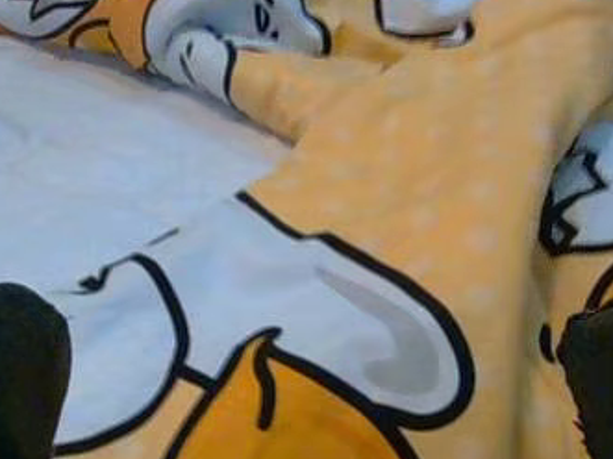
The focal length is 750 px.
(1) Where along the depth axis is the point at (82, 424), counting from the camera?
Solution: 25.6 centimeters
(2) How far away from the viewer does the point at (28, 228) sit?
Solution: 38.7 centimeters
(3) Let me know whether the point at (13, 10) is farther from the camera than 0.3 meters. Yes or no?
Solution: yes
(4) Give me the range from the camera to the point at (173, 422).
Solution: 25.4 centimeters
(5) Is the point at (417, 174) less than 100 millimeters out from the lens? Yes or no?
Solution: no
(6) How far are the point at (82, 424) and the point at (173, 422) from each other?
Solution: 3.2 centimeters
